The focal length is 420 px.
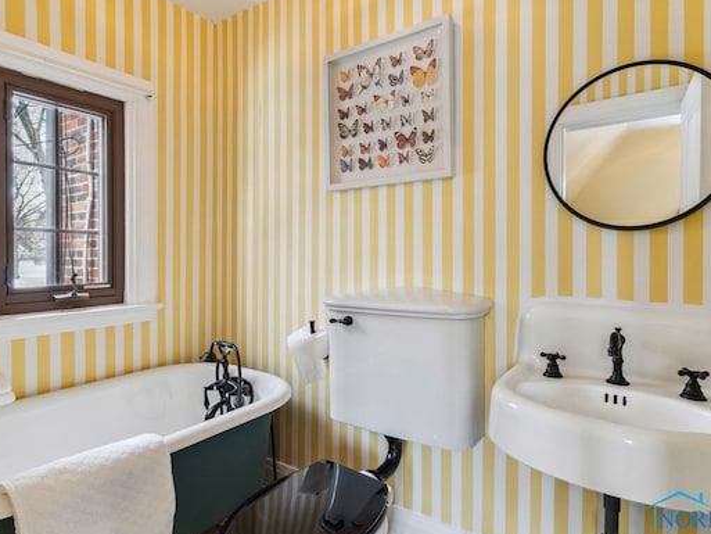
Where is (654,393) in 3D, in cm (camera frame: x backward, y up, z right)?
(-119, -35, 84)

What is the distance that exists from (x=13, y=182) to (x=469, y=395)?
6.53 feet

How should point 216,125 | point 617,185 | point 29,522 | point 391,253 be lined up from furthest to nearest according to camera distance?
point 216,125
point 391,253
point 617,185
point 29,522

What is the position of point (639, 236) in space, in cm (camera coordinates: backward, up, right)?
(-132, 10, 90)

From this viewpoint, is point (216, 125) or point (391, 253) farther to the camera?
point (216, 125)

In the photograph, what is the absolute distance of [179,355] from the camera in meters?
2.31

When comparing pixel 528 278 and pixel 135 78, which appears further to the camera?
pixel 135 78

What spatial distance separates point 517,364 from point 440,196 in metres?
0.70

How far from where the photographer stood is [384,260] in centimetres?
183

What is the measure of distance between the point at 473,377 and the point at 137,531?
111cm

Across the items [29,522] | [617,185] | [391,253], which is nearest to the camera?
[29,522]

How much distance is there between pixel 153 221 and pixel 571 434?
2.04 m

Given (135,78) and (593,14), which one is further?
(135,78)

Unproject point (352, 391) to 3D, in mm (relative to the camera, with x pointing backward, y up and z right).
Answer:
(-1590, -470, -10)

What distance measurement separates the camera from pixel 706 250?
1.24m

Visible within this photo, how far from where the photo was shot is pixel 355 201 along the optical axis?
6.26 feet

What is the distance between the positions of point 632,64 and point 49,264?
240cm

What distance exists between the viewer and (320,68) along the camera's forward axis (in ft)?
6.53

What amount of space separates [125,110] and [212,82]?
0.53 m

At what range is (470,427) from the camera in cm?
142

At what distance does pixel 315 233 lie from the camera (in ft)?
6.67

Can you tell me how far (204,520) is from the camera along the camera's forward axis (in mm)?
1585

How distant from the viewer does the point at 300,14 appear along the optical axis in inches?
81.1
